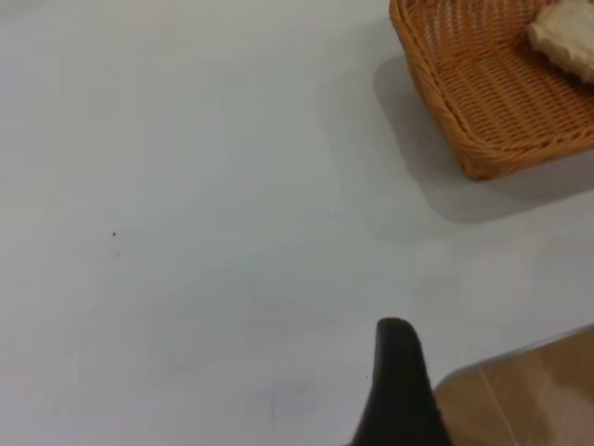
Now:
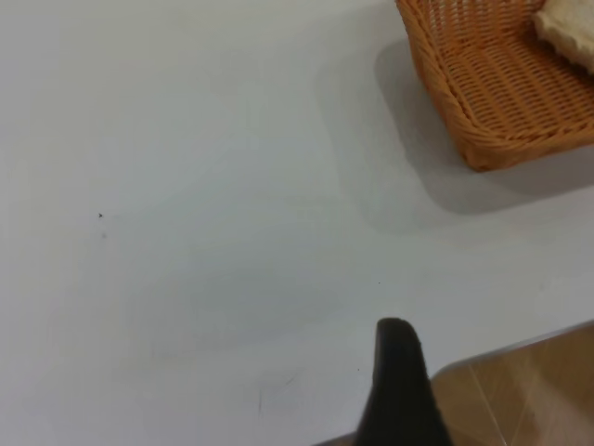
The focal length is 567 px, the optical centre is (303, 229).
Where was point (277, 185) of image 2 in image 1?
[282, 201]
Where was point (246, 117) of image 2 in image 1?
[250, 136]
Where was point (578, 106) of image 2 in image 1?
[573, 114]
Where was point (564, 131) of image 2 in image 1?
[558, 140]
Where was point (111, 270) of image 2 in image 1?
[125, 289]
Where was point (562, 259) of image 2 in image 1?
[563, 264]
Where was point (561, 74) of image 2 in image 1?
[556, 83]
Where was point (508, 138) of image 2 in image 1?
[503, 150]
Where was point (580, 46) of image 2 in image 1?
[573, 56]
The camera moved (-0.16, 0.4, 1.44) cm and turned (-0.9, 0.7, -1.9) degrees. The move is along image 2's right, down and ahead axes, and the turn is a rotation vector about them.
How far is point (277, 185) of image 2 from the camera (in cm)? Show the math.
Same point in image 1: (282, 201)
Lens distortion: small
Without the rotation = (282, 201) rotated by (0.9, -0.7, 1.9) degrees = (276, 191)
Parallax in y = 191 − 185 = 6 px, too small to triangulate
Estimated depth ≈ 50.1 cm
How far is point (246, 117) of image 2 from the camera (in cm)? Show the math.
Same point in image 1: (250, 136)
Lens distortion: small
Without the rotation = (250, 136) rotated by (0.9, -0.7, 1.9) degrees = (246, 125)
Parallax in y = 125 − 117 = 8 px, too small to triangulate
Estimated depth ≈ 53.7 cm
